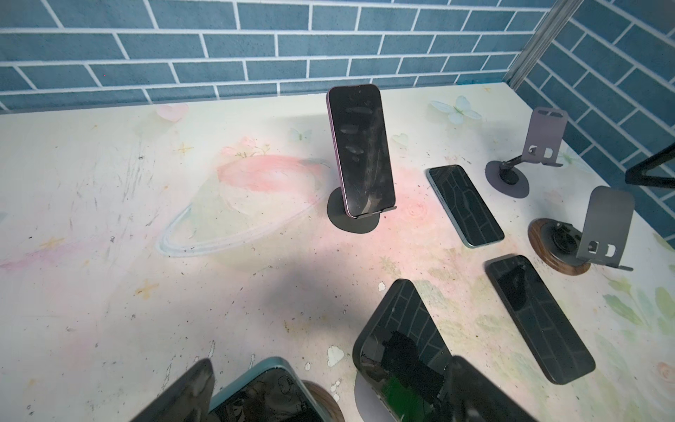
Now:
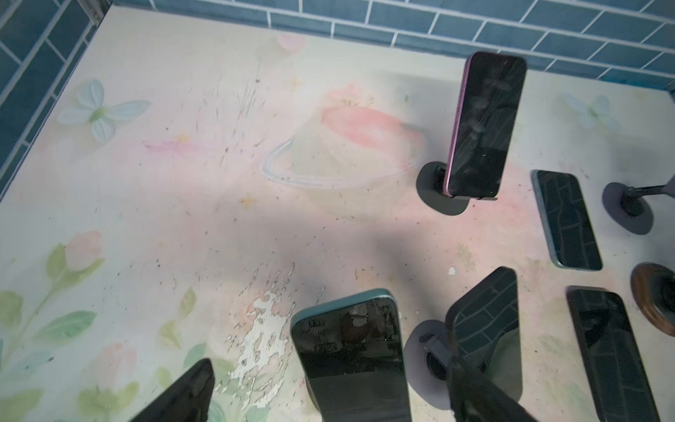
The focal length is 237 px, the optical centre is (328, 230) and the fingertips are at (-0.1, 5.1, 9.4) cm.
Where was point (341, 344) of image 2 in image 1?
out of view
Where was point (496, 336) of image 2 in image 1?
[422, 344]
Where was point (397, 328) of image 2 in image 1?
[301, 390]
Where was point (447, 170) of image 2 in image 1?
[343, 194]
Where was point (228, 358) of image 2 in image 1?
out of view
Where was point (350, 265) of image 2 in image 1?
[278, 319]
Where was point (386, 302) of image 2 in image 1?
[276, 372]
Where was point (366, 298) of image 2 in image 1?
[255, 374]
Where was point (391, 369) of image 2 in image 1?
out of view
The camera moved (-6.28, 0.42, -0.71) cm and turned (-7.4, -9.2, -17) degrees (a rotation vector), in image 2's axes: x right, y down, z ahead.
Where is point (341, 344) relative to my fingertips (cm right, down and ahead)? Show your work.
Match in image 1: out of view, so can't triangulate
Depth by eye ≈ 15.7 cm
Right of the camera ≈ 0.9 cm
Down from the camera ≈ 7.0 cm
Offset = (right, down, depth) − fingertips = (0.9, 7.0, 15.7) − (-0.1, 5.1, 9.4) = (1.0, 1.9, 6.3) cm
Would the fingertips close on that exact spot? no
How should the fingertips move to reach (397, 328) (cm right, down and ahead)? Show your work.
Match in image 1: (301, 390)
Lens distortion: small
Corrected for the turn = (301, 390) rotated by (7.4, 9.2, 17) degrees = (302, 339)
Parallax in x = 302 − 397 = -95 px
Pixels from centre = 302 − 328 = -26 px
Depth = (focal length × move right − pixels from centre × move ahead) / parallax = (237 × (-6.28) − (-26) × (-0.71)) / (-95) = (-1488.36 − 18.46) / (-95) = -1506.82 / (-95) = 15.9 cm
Right of the camera ≈ 4.6 cm
Down from the camera ≈ 6.1 cm
Offset = (right, down, depth) − fingertips = (4.6, 6.1, 15.9) − (-0.1, 5.1, 9.4) = (4.7, 1.0, 6.5) cm
Would the fingertips close on that exact spot? no
